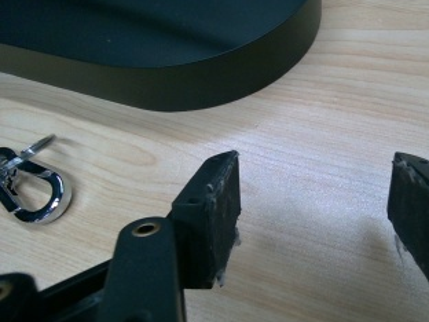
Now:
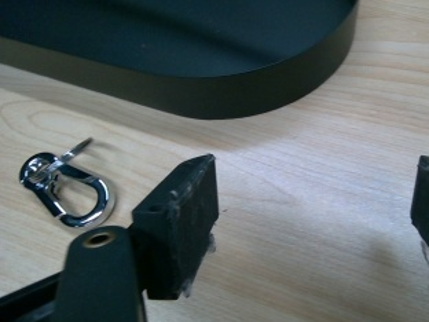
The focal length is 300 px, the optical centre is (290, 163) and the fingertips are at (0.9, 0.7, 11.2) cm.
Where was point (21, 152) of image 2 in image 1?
out of view
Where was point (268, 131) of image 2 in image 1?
[230, 121]
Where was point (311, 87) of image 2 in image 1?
[276, 75]
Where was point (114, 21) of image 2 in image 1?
[82, 17]
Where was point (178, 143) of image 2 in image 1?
[139, 136]
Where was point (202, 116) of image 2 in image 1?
[166, 108]
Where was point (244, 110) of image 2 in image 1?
[208, 101]
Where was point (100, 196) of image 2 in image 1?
[55, 190]
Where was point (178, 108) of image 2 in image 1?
[141, 100]
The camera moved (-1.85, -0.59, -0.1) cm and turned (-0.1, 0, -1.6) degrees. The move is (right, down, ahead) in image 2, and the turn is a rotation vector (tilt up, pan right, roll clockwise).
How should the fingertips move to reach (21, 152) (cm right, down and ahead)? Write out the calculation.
Match in image 1: out of view, so can't triangulate
Estimated depth ≈ 15.1 cm
Right of the camera ≈ -13.7 cm
Down from the camera ≈ -0.6 cm
Offset = (right, down, depth) - fingertips = (-13.7, -0.6, 15.1) - (0.9, 0.7, 11.2) = (-14.6, -1.3, 3.9) cm
If I closed now, would that point be between the fingertips? no
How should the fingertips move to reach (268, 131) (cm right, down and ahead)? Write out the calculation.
Match in image 1: (230, 121)
Lens distortion: small
With the camera's turn undone = (230, 121) rotated by (0.1, 0, 1.6) degrees = (231, 119)
Shift in x = 231 - 268 = -37 px
Pixels from centre = 231 - 290 = -59 px
Depth = (focal length × move right - pixels from centre × move ahead) / shift = (300 × (-1.85) - (-59) × (-0.1)) / (-37) = (-555 - 5.9) / (-37) = -560.9 / (-37) = 15.2 cm
Right of the camera = (x - centre x) × depth / focal length = (268 - 290) × 15.2 / 300 = -1.1 cm
Down from the camera = (y - centre y) × depth / focal length = (131 - 163) × 15.2 / 300 = -1.6 cm
Offset = (right, down, depth) - fingertips = (-1.1, -1.6, 15.2) - (0.9, 0.7, 11.2) = (-2.0, -2.3, 4.0) cm
If I closed now, would that point be between the fingertips? no
